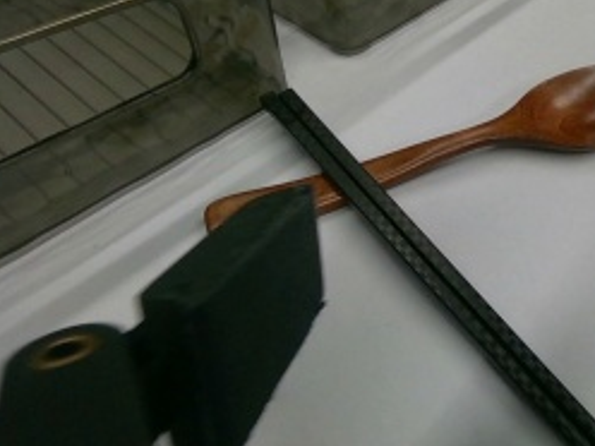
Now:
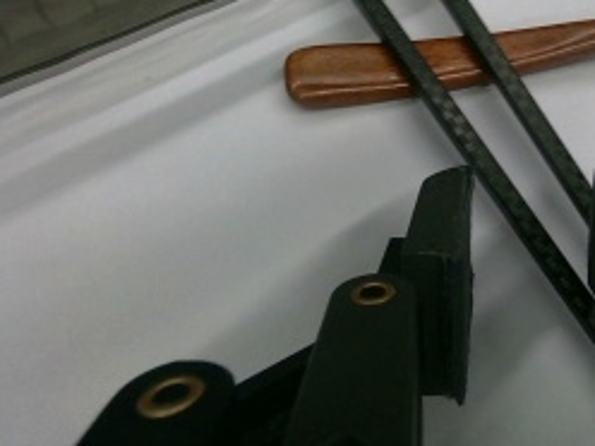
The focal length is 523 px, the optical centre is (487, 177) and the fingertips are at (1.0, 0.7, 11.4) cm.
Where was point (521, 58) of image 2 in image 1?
[385, 176]
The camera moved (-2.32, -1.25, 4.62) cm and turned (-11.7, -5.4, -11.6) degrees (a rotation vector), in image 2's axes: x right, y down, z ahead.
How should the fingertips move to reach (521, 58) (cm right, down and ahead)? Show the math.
In image 1: (385, 176)
Lens distortion: small
With the camera's turn undone = (385, 176) rotated by (11.7, 5.4, 11.6) degrees = (447, 53)
Parallax in x = 447 - 521 = -74 px
Pixels from centre = 447 - 487 = -40 px
Depth = (focal length * move right - pixels from centre * move ahead) / parallax = (523 * (-2.32) - (-40) * 4.62) / (-74) = (-1213.36 - (-184.8)) / (-74) = -1028.56 / (-74) = 13.9 cm
Right of the camera = (x - centre x) * depth / focal length = (521 - 487) * 13.9 / 523 = 0.9 cm
Down from the camera = (y - centre y) * depth / focal length = (58 - 177) * 13.9 / 523 = -3.2 cm
Offset = (right, down, depth) - fingertips = (0.9, -3.2, 13.9) - (1.0, 0.7, 11.4) = (-0.1, -3.9, 2.5) cm
Would closing now pinch that exact spot? no
